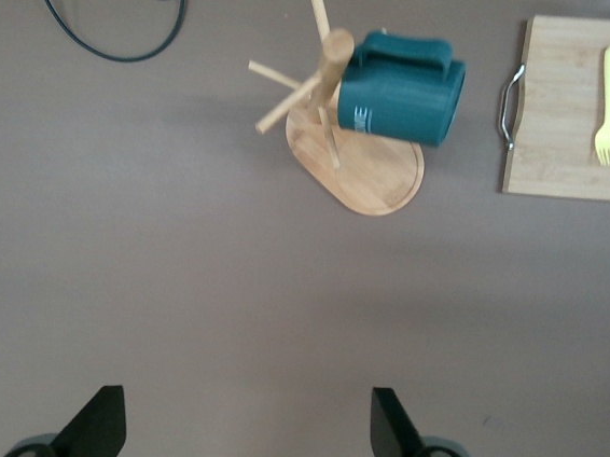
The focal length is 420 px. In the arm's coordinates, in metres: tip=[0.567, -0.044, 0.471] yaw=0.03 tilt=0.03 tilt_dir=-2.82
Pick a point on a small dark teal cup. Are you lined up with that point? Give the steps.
Small dark teal cup: at (401, 87)
Going straight down, the gripper lands at: (278, 264)
Gap right in the image ≈ 0.116 m
Gap up in the image ≈ 0.185 m
Image right, in the arm's axes = (cos(yaw), sin(yaw)) = (cos(0.03), sin(0.03)) = (1.000, 0.030)
Image up, in the arm's axes = (-sin(yaw), cos(yaw)) = (-0.030, 1.000)
Move = gap right × image right + gap up × image up = 0.116 × (1.000, 0.030) + 0.185 × (-0.030, 1.000) = (0.110, 0.188) m
New position = tip + move = (0.567, -0.044) + (0.110, 0.188) = (0.677, 0.144) m
Distance to move = √(0.110² + 0.188²) = 0.218 m
Lined up (within 0.02 m)? 0.218 ≥ 0.02, so no
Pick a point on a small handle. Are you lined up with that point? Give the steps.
Small handle: at (432, 53)
Going straight down, the gripper lands at: (278, 264)
Gap right in the image ≈ 0.134 m
Gap up in the image ≈ 0.204 m
Image right, in the arm's axes = (cos(yaw), sin(yaw)) = (cos(0.03), sin(0.03)) = (1.000, 0.030)
Image up, in the arm's axes = (-sin(yaw), cos(yaw)) = (-0.030, 1.000)
Move = gap right × image right + gap up × image up = 0.134 × (1.000, 0.030) + 0.204 × (-0.030, 1.000) = (0.128, 0.208) m
New position = tip + move = (0.567, -0.044) + (0.128, 0.208) = (0.695, 0.164) m
Distance to move = √(0.128² + 0.208²) = 0.244 m
Lined up (within 0.02 m)? 0.244 ≥ 0.02, so no
